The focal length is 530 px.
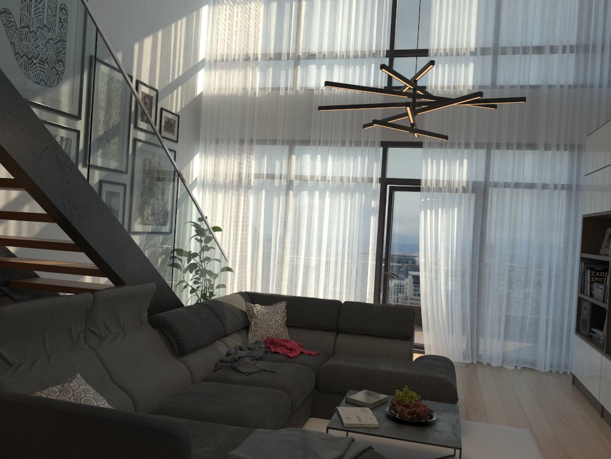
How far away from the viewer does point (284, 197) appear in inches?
254

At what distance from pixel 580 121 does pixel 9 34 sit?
544cm

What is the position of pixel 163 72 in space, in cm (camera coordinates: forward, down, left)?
(594, -176, 160)

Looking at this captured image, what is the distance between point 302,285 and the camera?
20.9 feet

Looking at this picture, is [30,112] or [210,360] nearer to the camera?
[30,112]

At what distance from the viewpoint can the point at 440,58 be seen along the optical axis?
609 cm

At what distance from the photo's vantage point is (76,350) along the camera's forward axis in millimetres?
2763

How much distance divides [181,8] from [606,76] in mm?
4774

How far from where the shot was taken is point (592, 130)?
18.3 ft

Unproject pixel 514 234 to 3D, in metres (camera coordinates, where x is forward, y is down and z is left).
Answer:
(5.82, 0.06, -2.29)

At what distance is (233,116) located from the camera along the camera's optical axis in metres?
6.62

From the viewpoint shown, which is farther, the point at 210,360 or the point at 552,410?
the point at 552,410

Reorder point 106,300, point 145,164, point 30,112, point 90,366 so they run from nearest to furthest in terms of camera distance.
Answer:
point 30,112, point 90,366, point 106,300, point 145,164

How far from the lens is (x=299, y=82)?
6.54 metres

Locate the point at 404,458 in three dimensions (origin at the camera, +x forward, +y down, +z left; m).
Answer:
(3.28, 1.42, -0.61)

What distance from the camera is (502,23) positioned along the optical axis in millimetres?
5810

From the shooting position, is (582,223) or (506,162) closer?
(582,223)

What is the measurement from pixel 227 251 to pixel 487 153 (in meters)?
3.30

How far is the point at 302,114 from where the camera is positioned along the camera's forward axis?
6504mm

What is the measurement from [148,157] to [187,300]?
1283 mm

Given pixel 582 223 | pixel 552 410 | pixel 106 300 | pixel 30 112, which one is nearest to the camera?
pixel 30 112

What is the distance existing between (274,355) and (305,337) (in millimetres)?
579

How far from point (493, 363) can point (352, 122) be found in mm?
3171
